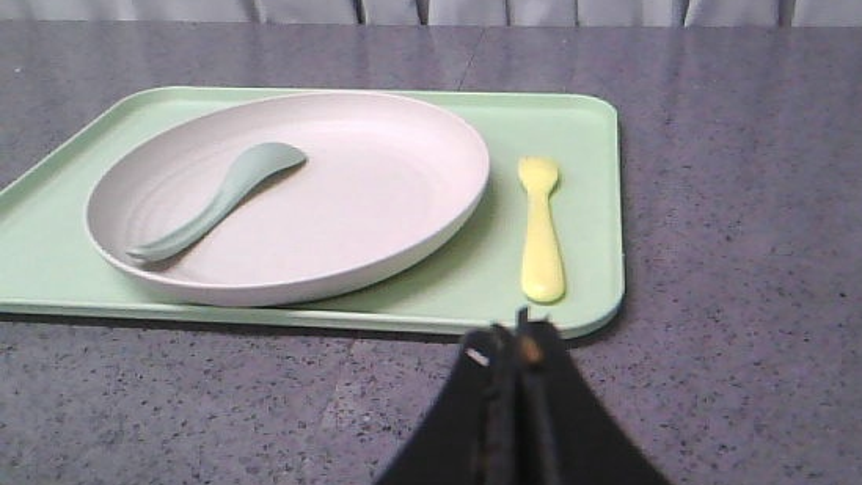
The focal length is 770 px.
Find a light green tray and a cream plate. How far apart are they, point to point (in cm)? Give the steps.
Light green tray: pixel (465, 288), depth ≈ 39.7 cm
Cream plate: pixel (393, 178), depth ≈ 49.3 cm
Gap across the image ≈ 7.5 cm
Depth gap = 49.3 - 39.7 = 9.6 cm
Total distance = √(gap across the image² + depth gap²) = √(7.5² + 9.6²) = 12.2 cm
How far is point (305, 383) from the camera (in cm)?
34.6
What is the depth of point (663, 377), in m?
0.34
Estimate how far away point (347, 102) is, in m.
0.55
